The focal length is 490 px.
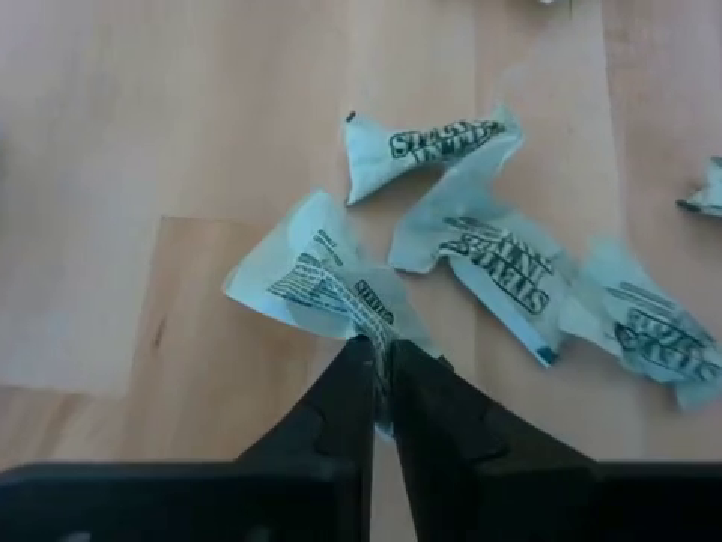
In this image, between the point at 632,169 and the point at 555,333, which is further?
the point at 632,169

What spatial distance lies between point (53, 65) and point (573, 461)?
158 millimetres

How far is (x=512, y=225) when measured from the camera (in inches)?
5.26

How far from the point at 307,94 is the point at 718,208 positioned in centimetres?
12.6

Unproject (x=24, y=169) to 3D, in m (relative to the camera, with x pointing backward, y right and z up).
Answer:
(-0.124, -0.089, 0.027)

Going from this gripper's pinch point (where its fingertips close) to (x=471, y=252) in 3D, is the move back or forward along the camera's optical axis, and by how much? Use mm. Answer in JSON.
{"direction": "forward", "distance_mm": 19}

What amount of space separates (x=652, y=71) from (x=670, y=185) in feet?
0.141

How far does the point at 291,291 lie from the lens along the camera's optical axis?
0.116 meters

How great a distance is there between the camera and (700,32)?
0.582ft

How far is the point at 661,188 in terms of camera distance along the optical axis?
15.5 cm

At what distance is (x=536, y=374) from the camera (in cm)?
13.1

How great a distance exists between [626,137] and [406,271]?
8.8 cm

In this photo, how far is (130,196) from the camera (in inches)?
4.99

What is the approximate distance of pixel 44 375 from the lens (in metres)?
0.111

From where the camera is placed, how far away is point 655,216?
15.2 centimetres

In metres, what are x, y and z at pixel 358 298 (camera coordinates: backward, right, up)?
(-0.115, -0.001, -0.007)

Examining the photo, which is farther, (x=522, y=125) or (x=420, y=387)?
(x=522, y=125)

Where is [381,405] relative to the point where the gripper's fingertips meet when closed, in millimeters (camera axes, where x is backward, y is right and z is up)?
(13, -1, -6)

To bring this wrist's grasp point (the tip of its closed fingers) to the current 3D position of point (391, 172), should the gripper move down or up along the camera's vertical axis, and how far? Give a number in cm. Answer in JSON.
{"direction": "up", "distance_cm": 4.6}

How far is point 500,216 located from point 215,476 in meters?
0.114

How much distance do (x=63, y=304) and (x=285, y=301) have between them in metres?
0.055

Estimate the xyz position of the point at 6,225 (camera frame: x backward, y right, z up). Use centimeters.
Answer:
(-11.9, -9.0, 1.2)

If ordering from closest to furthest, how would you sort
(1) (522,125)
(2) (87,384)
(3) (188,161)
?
(2) (87,384), (3) (188,161), (1) (522,125)

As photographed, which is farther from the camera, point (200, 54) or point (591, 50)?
point (591, 50)

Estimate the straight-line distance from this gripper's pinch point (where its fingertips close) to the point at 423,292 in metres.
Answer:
0.029

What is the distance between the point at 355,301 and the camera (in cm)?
11.5

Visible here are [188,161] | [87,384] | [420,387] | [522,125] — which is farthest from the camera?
[522,125]
